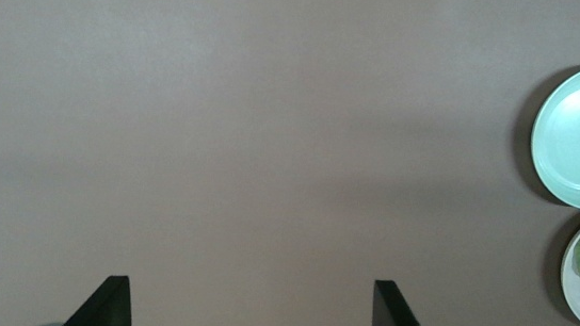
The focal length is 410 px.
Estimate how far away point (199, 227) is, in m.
0.592
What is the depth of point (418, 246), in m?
0.591
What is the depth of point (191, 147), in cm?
57.5
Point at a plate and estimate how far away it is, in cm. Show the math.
Pixel: (575, 128)
Opposite edges: (573, 76), (573, 206)
Span in pixels = 206 - 76 = 130 px
Physical span ~ 17.5 cm
Depth = focal length * physical span / span in pixels = 410 * 17.5 / 130 = 55.2 cm
